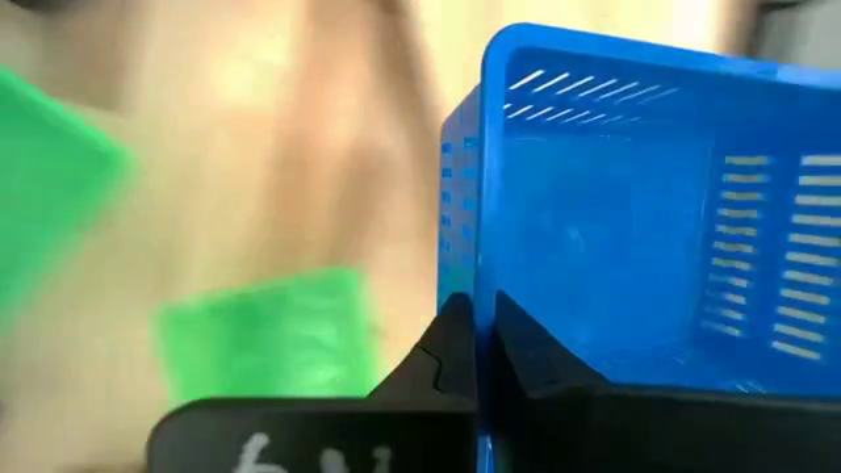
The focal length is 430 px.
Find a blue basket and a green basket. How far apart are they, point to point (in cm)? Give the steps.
Blue basket: pixel (640, 155), depth ≈ 20.5 cm
Green basket: pixel (272, 340), depth ≈ 31.5 cm
Offset in the image plane ≈ 24.7 cm
Depth offset = 31.5 - 20.5 = 11.0 cm
Distance = sqrt(offset in the image plane^2 + depth offset^2) = sqrt(24.7^2 + 11.0^2) = 27.0 cm
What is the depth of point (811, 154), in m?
0.185
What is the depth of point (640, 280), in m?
0.214
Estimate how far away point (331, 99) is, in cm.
31.2
